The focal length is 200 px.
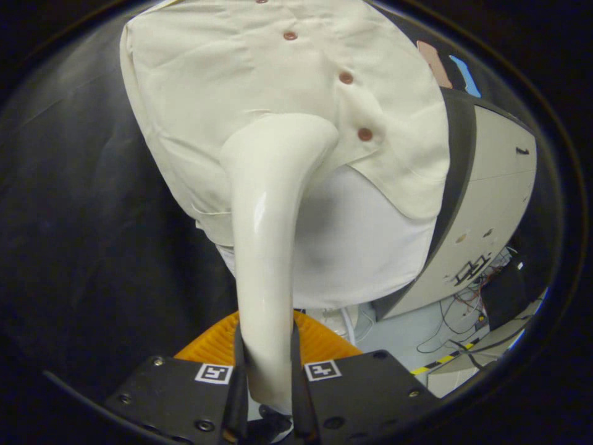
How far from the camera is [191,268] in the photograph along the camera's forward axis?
1.354ft

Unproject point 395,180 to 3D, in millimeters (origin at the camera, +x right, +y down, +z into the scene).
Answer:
(108, -53, 197)

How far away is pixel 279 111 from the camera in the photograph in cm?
16.9

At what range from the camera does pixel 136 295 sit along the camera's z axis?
11.33 inches

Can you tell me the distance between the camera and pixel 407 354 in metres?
0.633

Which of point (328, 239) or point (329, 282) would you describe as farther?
point (329, 282)

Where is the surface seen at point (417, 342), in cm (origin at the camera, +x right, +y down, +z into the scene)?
(60.7, 62.8, 66.3)

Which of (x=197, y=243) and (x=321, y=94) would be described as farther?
(x=197, y=243)

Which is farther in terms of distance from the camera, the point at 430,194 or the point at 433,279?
the point at 433,279

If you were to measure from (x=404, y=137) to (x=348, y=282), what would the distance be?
0.232 meters

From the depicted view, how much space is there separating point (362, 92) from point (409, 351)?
1073 millimetres

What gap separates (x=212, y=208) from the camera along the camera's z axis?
23.5 cm

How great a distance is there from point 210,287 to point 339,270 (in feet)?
1.183

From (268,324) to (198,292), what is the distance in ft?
1.374

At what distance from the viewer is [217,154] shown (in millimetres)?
197

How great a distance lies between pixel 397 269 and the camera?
11.16 inches

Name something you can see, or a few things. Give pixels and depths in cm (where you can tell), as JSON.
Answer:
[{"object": "pale equipment cabinet", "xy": [493, 204]}, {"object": "garment steamer", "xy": [264, 247], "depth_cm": 10.6}, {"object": "lowest button", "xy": [364, 134], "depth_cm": 17.3}, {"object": "white underlayer", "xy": [363, 247], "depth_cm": 24.9}]

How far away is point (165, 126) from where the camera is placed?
165mm
